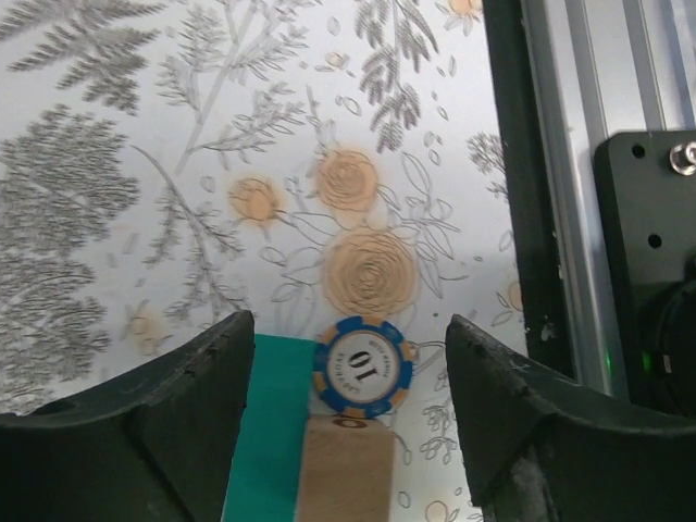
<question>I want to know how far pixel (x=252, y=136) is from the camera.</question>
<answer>20.0 cm.</answer>
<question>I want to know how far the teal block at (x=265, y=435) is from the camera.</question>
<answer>16.7 cm.</answer>
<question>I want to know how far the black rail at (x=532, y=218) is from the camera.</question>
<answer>20.6 cm.</answer>
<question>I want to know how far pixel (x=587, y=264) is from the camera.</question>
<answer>20.2 cm.</answer>
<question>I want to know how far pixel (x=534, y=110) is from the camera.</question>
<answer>21.5 cm.</answer>
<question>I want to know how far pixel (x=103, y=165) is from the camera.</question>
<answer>19.2 cm.</answer>
